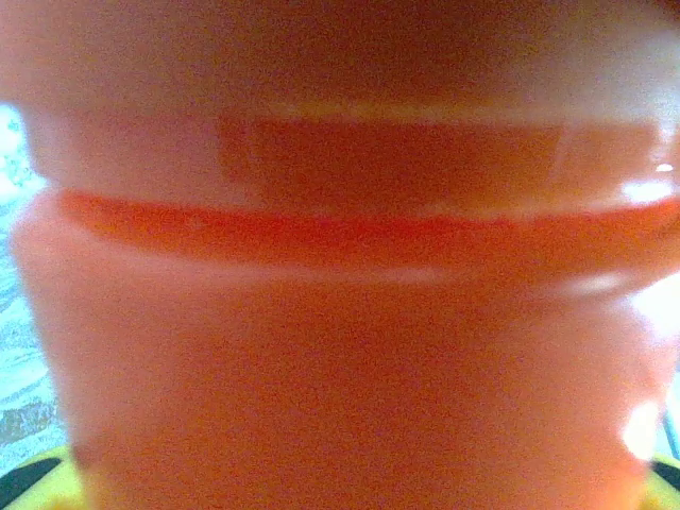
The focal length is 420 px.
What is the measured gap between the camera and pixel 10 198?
457mm

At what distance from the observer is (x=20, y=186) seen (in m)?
0.463

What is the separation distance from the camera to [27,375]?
1.043ft

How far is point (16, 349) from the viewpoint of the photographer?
332mm

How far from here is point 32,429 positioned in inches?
11.47

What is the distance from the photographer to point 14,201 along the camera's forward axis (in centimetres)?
46.2

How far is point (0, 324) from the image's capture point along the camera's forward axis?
34.3 cm

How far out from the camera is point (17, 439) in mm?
285

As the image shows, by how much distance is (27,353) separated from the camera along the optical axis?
0.331 m
